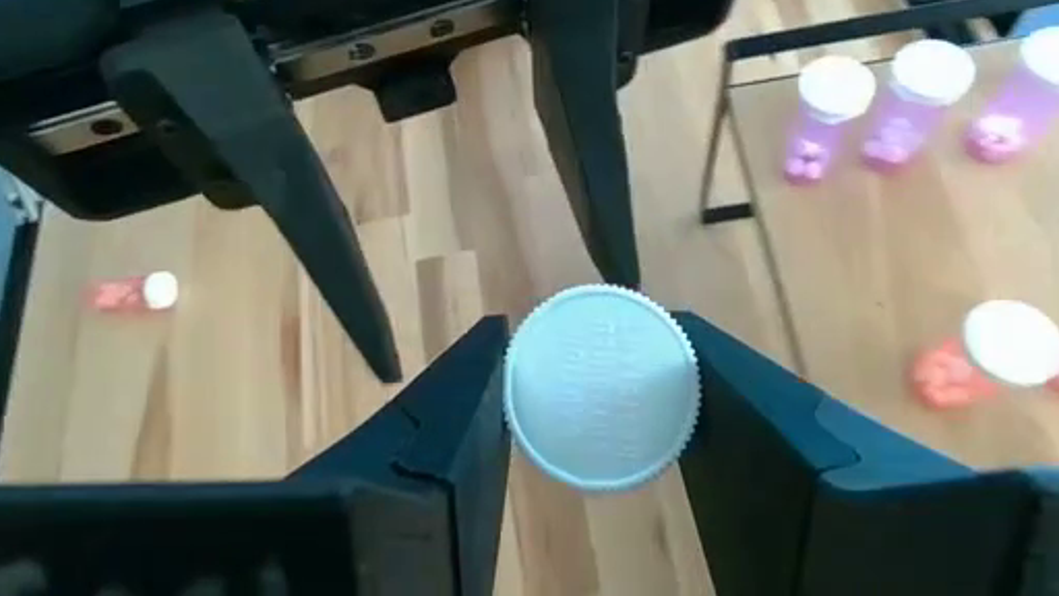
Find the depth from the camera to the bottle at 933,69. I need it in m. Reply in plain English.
Looking through the camera, the bottle at 933,69 is about 0.248 m away.
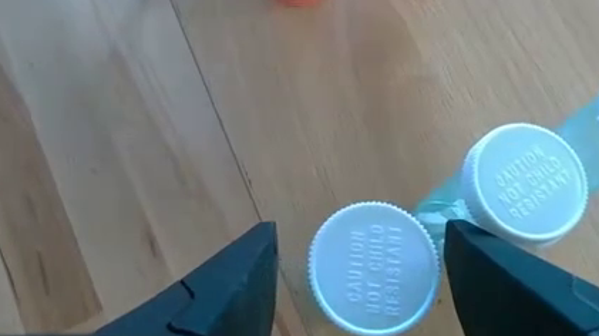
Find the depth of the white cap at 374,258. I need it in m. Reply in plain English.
Looking through the camera, the white cap at 374,258 is about 0.093 m away.
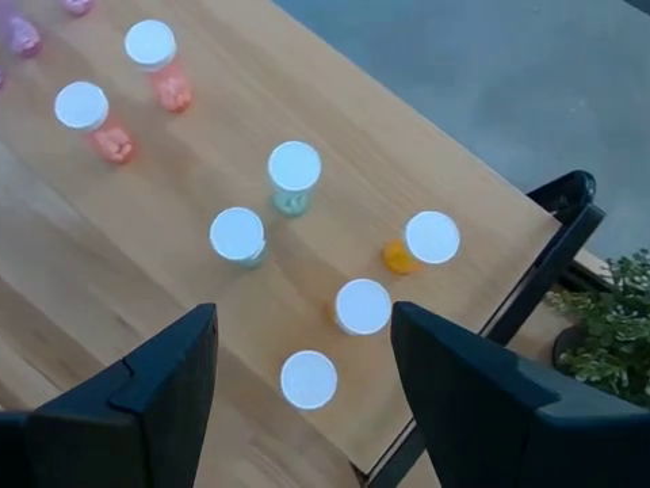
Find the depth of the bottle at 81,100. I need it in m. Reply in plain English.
Looking through the camera, the bottle at 81,100 is about 0.229 m away.
